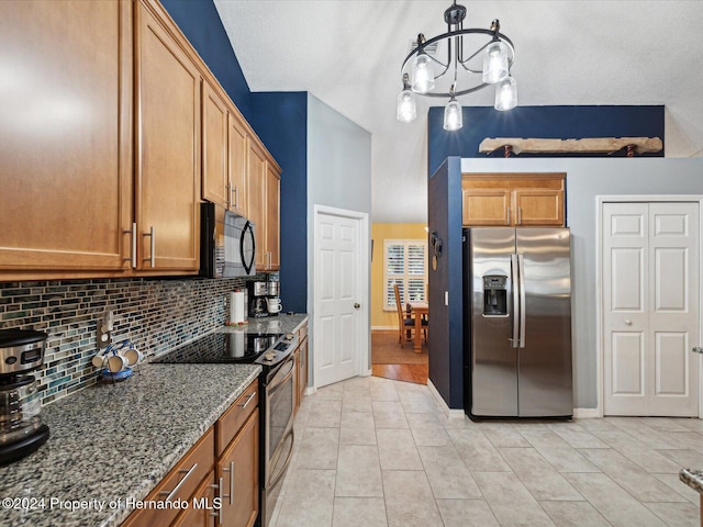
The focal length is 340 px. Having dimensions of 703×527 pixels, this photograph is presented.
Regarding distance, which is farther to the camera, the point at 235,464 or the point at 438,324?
the point at 438,324

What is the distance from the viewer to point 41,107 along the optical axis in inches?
32.3

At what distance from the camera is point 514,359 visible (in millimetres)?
3004

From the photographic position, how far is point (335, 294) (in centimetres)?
409

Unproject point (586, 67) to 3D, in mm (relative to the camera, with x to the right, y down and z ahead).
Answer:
(2316, -1937, 3322)

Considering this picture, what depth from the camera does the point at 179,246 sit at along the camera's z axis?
4.82 feet

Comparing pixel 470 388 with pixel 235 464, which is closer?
pixel 235 464

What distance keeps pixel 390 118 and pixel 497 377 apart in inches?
126

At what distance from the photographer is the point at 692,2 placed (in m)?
2.60

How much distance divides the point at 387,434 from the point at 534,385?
1393mm

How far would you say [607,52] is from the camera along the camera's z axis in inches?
123

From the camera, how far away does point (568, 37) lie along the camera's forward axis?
9.84 ft

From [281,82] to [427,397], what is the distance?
12.5ft

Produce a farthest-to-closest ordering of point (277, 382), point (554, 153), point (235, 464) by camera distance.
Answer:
point (554, 153) > point (277, 382) > point (235, 464)

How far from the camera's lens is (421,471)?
2291 mm

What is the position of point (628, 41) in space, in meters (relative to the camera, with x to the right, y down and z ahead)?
(2.47, -1.98, 2.99)

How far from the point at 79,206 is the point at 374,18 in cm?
282

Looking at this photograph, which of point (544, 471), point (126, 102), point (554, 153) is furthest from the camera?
point (554, 153)

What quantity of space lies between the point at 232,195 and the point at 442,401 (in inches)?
107

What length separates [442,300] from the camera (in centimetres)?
339

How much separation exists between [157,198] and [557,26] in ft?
11.4

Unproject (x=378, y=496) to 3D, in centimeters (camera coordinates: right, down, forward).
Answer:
(16, 141, 203)

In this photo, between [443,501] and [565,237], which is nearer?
[443,501]
